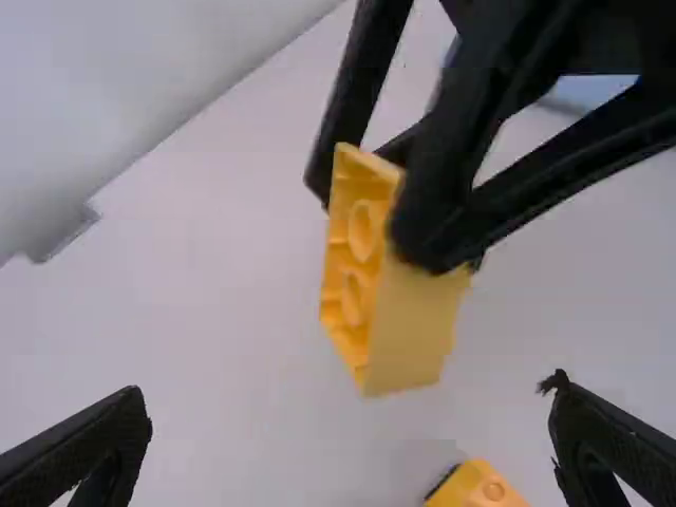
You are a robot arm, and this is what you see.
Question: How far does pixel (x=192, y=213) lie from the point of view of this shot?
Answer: roughly 37 centimeters

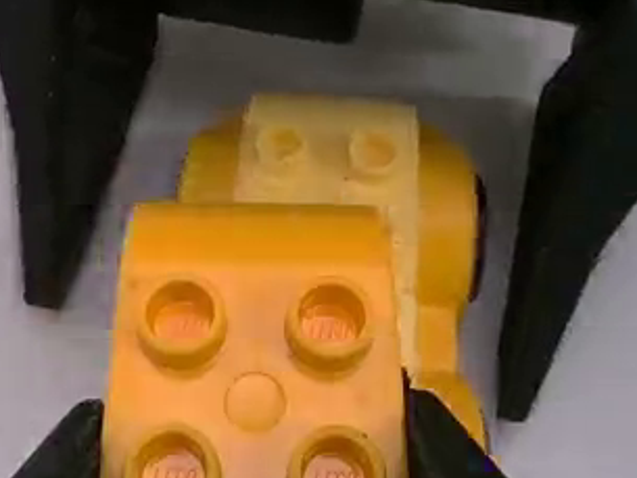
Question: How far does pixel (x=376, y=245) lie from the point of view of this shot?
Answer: roughly 10 centimeters

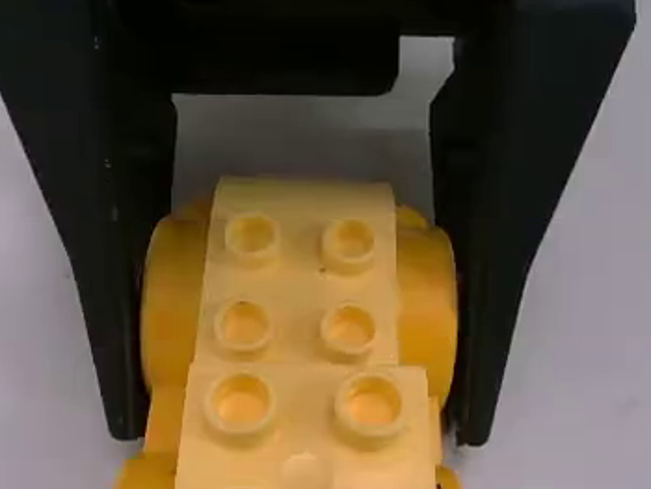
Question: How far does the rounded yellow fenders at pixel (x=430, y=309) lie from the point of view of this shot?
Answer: roughly 12 centimeters

